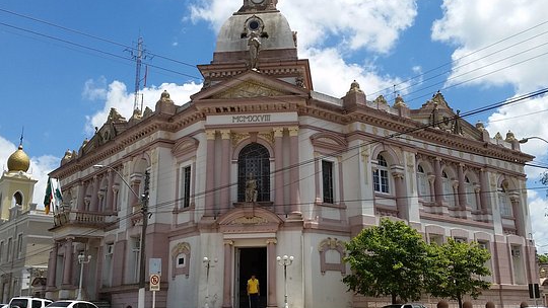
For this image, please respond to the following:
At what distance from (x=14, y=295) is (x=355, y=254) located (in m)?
36.2

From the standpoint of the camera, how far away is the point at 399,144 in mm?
35058

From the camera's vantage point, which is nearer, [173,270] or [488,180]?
[173,270]

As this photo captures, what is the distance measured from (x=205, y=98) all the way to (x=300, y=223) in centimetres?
805

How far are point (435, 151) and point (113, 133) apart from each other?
20661 millimetres

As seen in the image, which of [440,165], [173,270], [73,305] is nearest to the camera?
[73,305]

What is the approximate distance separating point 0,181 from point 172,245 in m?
38.6

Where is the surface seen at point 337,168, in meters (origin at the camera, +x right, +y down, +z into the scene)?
(3.30, 0.76, 32.48)

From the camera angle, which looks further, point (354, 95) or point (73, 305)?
point (354, 95)

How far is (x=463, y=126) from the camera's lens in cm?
4095

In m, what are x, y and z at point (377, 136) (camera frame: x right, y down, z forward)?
(5.59, -0.97, 33.86)

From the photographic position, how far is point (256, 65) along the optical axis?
33.7 meters

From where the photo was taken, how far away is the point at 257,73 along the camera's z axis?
103ft

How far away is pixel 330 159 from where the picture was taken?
32289 millimetres

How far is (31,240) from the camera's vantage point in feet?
174

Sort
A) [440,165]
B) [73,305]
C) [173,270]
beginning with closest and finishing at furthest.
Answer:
[73,305], [173,270], [440,165]

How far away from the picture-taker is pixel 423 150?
36782mm

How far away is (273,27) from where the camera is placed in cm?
3798

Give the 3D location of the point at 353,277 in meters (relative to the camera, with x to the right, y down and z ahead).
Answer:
(3.70, 5.72, 29.06)

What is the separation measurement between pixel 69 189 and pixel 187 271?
18.8 metres

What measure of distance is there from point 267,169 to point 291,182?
164 centimetres

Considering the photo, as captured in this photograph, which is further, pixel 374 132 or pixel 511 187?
pixel 511 187

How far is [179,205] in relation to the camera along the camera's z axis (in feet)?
108
